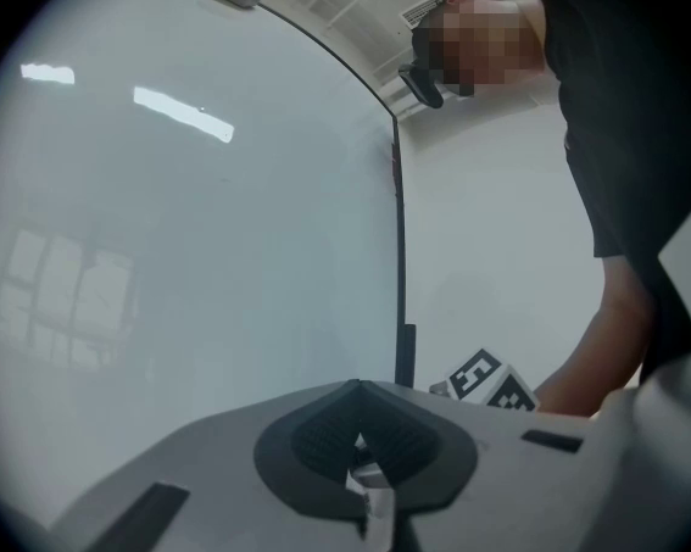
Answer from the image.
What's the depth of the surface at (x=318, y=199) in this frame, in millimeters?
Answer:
Its depth is about 211 mm.
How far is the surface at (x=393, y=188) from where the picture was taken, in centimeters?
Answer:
It's about 35.0 cm away.
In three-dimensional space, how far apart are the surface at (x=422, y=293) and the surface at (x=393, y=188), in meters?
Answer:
Approximately 0.836 m.
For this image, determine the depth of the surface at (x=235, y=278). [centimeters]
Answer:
Roughly 13.8 cm from the viewpoint.
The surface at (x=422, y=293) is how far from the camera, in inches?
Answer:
About 41.2 in from the camera.
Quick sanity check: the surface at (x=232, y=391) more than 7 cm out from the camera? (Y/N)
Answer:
Y.
